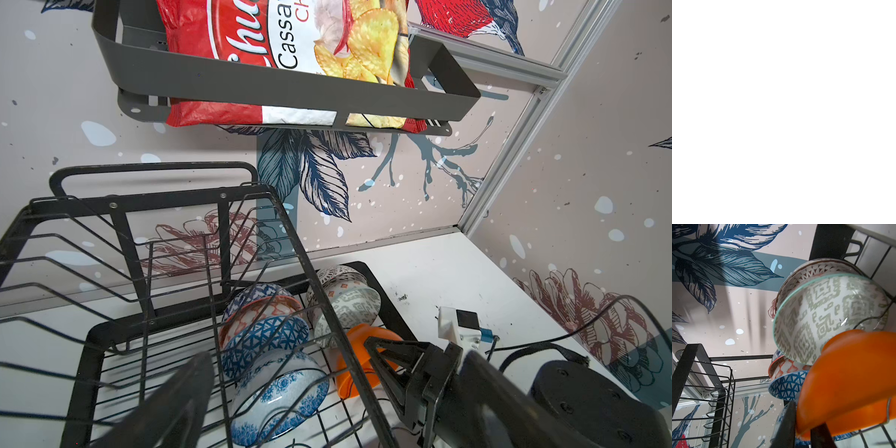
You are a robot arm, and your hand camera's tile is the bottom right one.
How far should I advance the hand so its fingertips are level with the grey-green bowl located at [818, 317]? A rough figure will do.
9 cm
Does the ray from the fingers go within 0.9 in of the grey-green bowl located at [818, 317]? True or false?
false
